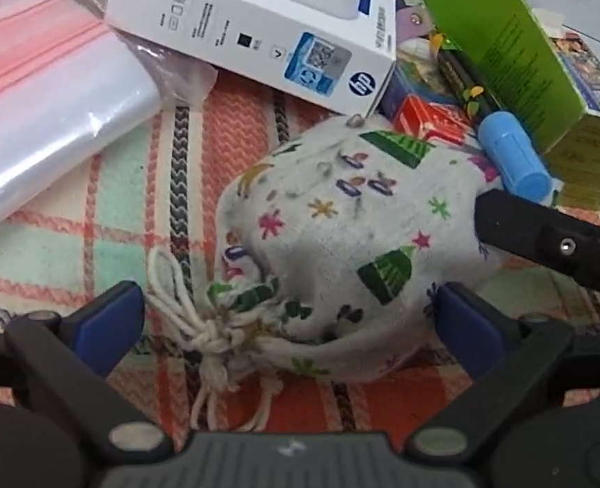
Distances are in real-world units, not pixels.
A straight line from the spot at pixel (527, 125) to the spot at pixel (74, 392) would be 0.225 metres long.
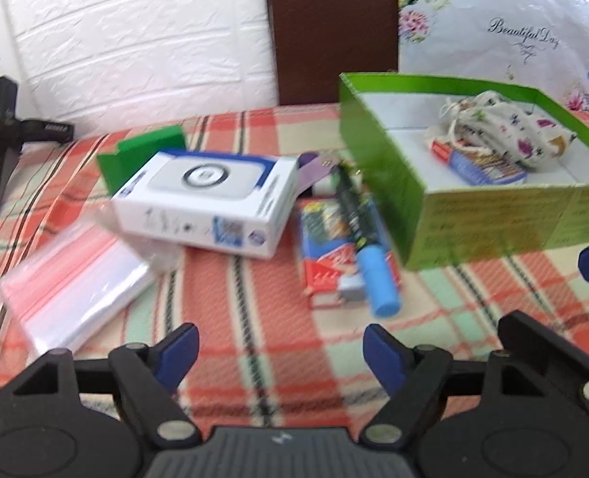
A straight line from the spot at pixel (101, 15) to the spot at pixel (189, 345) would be 0.456 metres long.
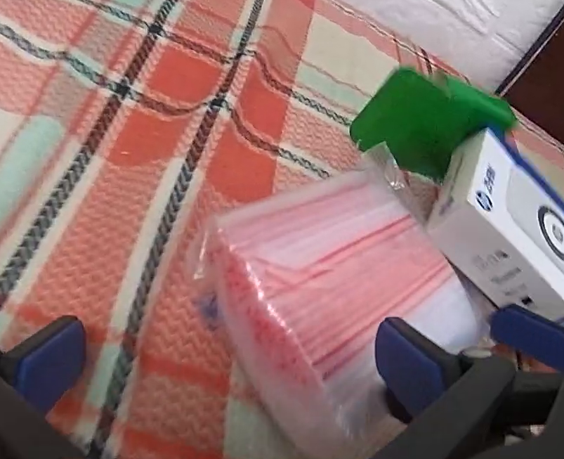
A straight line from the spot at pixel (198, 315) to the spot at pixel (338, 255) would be 0.052 metres long.
